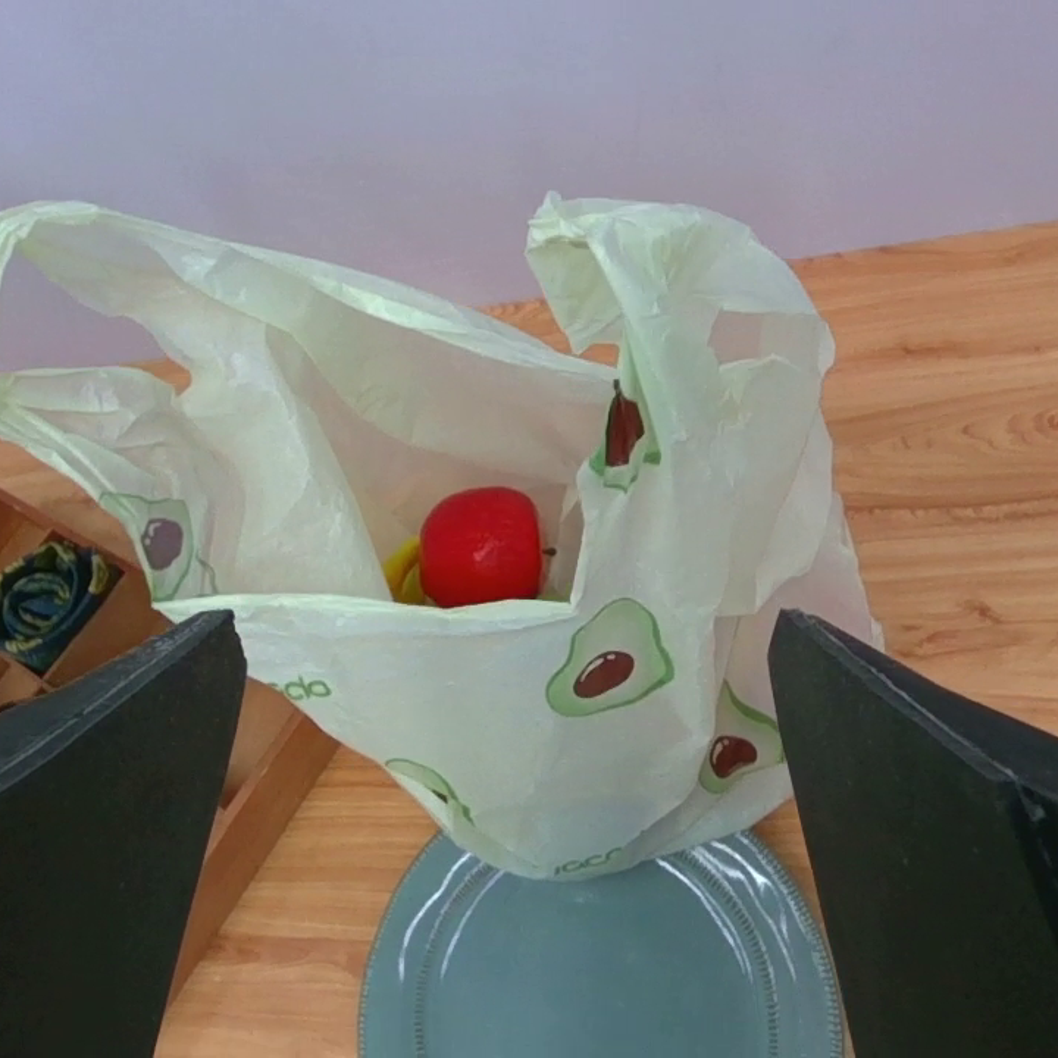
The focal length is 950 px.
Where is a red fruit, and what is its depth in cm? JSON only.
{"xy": [482, 545], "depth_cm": 51.2}
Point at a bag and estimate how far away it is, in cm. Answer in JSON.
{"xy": [462, 694], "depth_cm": 33.3}
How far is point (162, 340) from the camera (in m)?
0.402
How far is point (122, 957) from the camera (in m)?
0.105
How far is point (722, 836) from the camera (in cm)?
43.8
